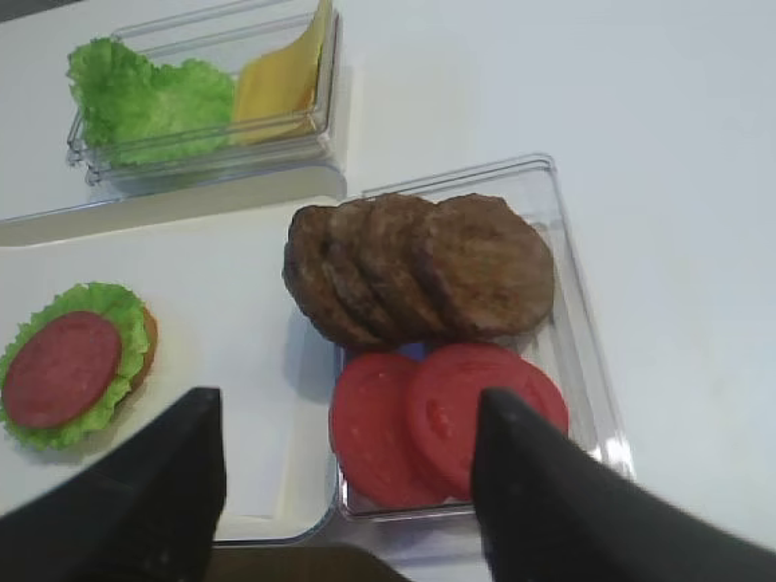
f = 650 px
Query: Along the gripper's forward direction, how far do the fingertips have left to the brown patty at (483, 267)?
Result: 9.4 in
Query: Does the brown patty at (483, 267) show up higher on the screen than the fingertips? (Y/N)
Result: Y
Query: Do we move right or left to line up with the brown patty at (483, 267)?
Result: right
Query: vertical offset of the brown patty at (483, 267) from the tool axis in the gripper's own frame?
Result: 1.9 in down
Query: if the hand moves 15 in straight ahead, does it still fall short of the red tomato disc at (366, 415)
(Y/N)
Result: N
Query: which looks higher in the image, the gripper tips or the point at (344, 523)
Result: the gripper tips
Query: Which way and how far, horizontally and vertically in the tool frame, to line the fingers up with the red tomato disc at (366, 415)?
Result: 0.4 in right and 4.2 in down
